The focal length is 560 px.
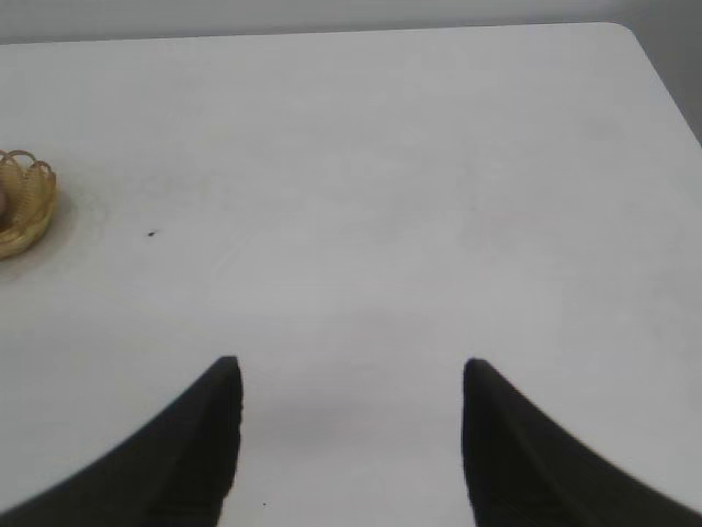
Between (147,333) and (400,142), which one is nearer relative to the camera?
(147,333)

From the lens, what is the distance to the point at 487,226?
444 mm

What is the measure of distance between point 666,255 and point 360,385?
24.9 cm

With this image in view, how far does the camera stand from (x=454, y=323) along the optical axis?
0.387 meters

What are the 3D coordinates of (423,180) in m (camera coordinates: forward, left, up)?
(0.480, -0.059, 0.060)

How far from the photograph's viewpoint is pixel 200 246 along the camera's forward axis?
43.8 cm

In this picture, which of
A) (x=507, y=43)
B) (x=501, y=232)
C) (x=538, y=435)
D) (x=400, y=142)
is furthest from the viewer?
(x=507, y=43)

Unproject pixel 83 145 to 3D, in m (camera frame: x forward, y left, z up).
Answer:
(0.520, 0.248, 0.097)

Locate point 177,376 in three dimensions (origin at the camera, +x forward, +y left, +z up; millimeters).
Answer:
(367, 115, -81)

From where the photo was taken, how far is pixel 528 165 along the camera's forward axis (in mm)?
488

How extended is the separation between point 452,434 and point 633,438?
0.344ft

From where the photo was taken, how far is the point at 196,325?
1.283 ft

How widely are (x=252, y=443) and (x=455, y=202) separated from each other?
0.245 meters

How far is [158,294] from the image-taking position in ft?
1.343

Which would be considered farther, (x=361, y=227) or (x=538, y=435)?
(x=361, y=227)

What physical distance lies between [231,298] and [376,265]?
0.109 m

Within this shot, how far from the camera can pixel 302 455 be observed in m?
0.331

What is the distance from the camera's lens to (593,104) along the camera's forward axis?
21.29 inches

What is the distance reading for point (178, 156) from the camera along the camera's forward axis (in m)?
0.507

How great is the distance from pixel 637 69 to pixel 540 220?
0.814 feet

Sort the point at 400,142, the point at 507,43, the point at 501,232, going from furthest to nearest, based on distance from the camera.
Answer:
the point at 507,43 → the point at 400,142 → the point at 501,232

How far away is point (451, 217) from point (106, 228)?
0.903 feet
